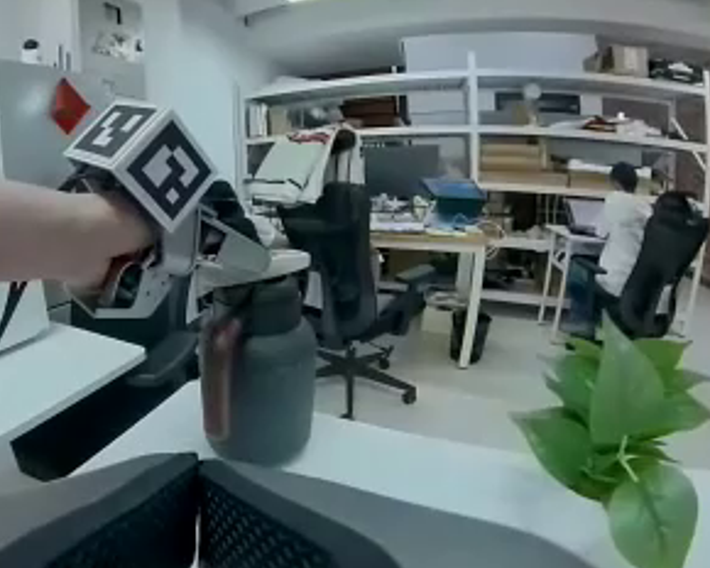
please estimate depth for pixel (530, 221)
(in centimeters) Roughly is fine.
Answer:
From the viewpoint of this photo, pixel (530, 221) is 355 centimeters away.
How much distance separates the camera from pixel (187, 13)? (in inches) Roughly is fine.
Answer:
Pixel (187, 13) sits 89 inches from the camera.
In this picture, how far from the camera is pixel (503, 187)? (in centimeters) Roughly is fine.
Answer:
From the lens, pixel (503, 187) is about 284 centimeters away.
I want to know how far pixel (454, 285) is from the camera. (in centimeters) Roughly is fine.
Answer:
From where the picture was taken, pixel (454, 285) is about 305 centimeters away.
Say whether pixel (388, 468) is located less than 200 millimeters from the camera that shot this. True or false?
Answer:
false
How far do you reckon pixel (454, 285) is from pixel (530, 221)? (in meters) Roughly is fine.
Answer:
The direct distance between pixel (454, 285) and pixel (530, 221) works out to 1.14 meters.
